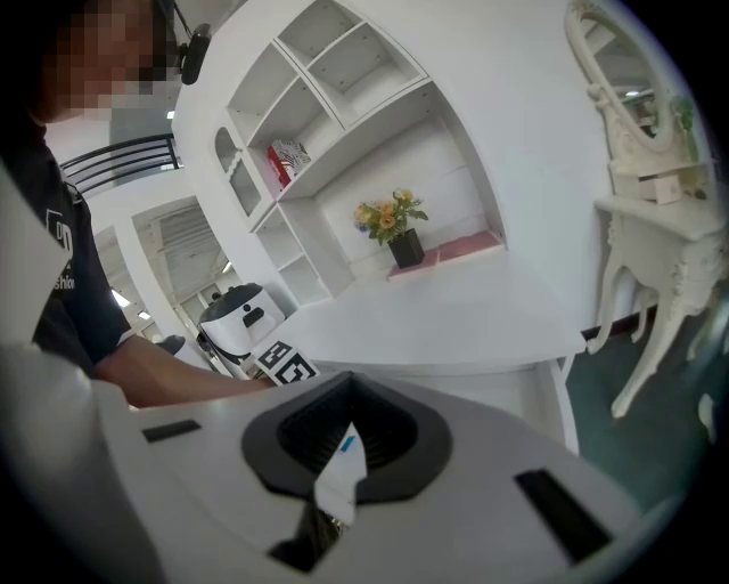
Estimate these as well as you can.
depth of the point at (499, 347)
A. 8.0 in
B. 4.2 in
A
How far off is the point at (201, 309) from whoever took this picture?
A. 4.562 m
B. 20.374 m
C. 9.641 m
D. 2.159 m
A
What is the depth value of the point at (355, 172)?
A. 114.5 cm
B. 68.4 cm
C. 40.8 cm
B
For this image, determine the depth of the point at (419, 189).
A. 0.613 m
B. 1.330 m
A
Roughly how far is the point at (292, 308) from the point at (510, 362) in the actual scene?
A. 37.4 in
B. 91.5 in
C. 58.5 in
C
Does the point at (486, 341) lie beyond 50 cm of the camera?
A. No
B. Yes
A
